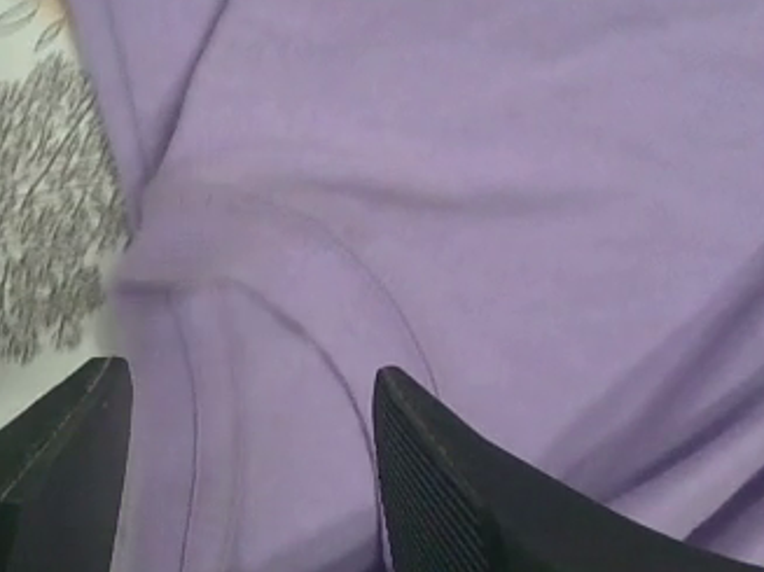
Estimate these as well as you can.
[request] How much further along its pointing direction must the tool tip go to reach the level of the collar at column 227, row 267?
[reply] 4.6 centimetres
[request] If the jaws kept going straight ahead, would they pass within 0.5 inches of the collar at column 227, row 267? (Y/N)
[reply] N
